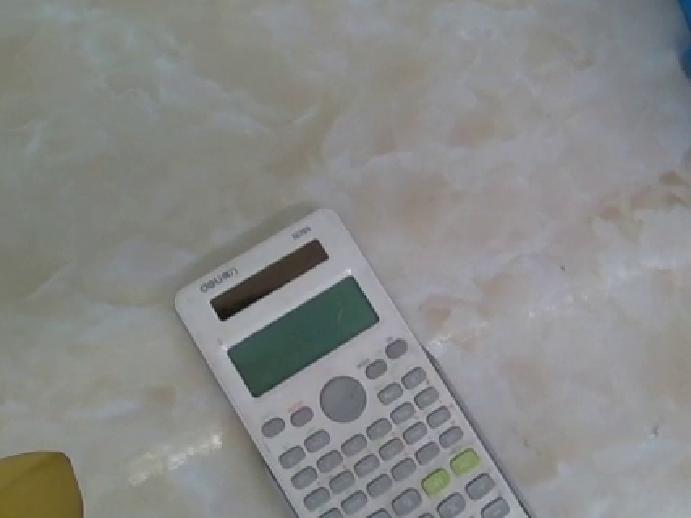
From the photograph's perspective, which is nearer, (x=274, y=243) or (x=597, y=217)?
(x=274, y=243)

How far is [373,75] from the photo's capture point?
298 mm

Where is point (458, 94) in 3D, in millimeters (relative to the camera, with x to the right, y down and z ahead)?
(54, -78, 298)

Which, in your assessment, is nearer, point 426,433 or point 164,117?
point 426,433

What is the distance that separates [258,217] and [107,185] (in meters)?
0.066

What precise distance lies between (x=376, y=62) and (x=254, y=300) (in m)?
0.126

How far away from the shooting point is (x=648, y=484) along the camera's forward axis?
0.269 metres

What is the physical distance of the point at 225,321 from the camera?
0.857ft

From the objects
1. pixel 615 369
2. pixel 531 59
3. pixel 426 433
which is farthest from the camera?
pixel 531 59

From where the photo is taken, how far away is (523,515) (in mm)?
251

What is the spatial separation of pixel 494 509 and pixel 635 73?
0.709 feet

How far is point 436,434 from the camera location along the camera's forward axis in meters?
0.256

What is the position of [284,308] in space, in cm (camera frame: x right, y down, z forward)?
(-2.5, 2.0, 26.3)

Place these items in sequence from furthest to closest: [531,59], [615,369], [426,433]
1. [531,59]
2. [615,369]
3. [426,433]

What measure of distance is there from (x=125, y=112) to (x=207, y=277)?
0.288ft

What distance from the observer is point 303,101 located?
0.294 metres

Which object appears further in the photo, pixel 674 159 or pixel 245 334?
pixel 674 159

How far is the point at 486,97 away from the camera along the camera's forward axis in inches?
11.76

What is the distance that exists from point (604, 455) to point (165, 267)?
207mm

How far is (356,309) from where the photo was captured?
10.40 inches

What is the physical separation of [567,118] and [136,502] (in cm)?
25.4

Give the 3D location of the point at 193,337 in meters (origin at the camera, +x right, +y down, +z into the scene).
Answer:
(-0.061, 0.031, 0.260)

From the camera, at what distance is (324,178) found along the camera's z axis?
0.288 metres
